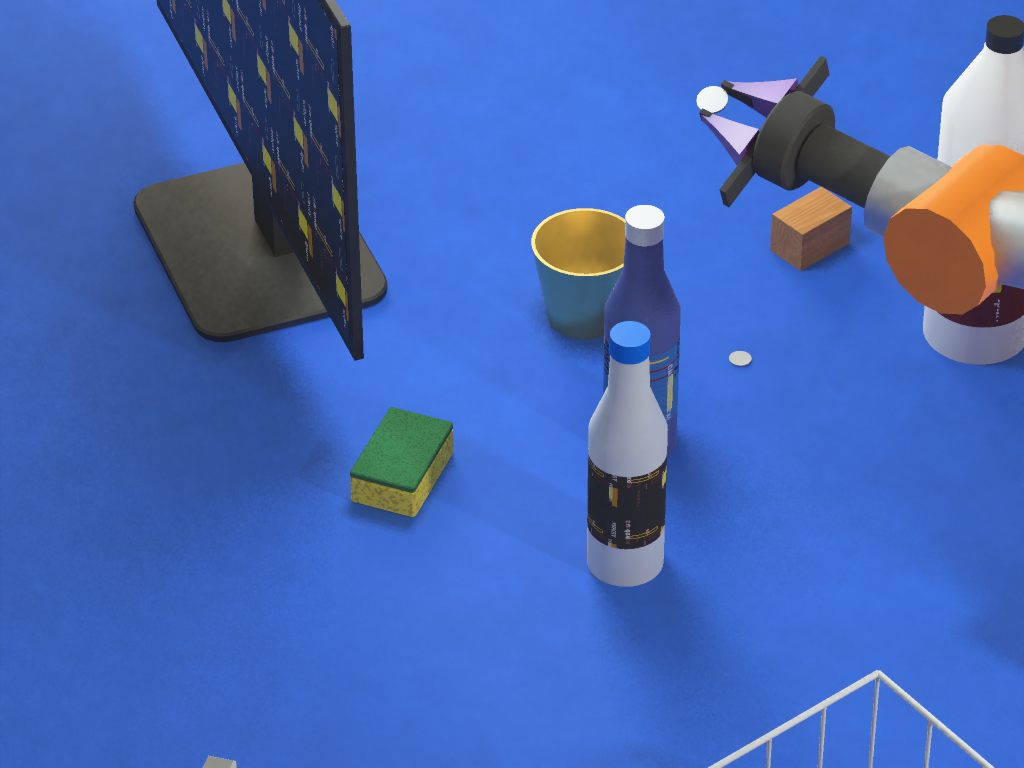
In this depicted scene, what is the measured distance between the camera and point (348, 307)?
2.976 metres

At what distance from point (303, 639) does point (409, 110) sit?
26.59 inches

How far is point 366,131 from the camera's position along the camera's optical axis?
11.047 feet

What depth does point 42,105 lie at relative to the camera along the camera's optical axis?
339.8cm

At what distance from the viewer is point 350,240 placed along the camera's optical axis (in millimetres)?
2921

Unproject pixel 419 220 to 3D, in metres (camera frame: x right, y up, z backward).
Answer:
(-0.080, 0.142, -3.271)

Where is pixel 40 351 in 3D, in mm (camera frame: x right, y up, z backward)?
(-392, 27, -3140)

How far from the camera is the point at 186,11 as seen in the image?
128.40 inches

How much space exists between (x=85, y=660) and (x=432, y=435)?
13.45 inches

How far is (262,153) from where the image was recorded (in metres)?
3.123

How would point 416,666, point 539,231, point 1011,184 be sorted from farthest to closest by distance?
point 539,231 > point 416,666 > point 1011,184

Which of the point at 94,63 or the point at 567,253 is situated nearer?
the point at 567,253

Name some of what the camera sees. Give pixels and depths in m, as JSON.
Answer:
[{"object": "sponge", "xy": [402, 461], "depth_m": 2.987}, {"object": "bottle", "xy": [627, 467], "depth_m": 2.844}]

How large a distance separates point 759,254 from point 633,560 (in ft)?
1.396

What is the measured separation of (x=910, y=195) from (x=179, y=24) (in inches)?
34.02

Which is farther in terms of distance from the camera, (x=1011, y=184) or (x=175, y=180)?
(x=175, y=180)

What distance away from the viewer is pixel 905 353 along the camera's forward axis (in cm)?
313.4

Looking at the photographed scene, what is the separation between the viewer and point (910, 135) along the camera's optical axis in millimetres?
3360
